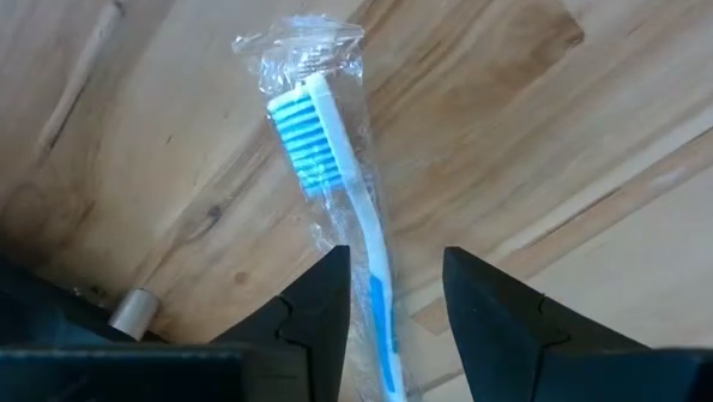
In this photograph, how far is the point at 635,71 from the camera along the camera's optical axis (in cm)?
9.6

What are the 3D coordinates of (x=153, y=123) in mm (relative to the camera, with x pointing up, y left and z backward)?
(21, 55, -105)

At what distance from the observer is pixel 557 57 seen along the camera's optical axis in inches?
3.74

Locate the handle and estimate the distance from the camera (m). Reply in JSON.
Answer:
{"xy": [379, 310], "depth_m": 0.136}

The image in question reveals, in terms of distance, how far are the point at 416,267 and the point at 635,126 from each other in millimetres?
76

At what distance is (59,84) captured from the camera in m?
0.099

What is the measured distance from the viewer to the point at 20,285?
5.06 inches

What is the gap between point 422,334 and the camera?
0.503 ft

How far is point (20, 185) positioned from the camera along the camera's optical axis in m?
0.117

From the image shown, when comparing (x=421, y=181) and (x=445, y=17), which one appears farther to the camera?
(x=421, y=181)

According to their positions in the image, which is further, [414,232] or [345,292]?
[414,232]

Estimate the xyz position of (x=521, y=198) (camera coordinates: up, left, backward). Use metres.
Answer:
(0.001, -0.050, -0.118)

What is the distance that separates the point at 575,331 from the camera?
60 millimetres

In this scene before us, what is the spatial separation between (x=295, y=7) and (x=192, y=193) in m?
0.062

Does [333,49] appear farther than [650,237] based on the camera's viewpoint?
No

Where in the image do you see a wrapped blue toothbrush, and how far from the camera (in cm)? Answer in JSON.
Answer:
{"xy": [330, 185], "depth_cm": 11.0}

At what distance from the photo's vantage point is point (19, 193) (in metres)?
0.118

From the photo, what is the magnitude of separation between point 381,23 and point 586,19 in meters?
0.048

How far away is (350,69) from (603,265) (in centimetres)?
10.9
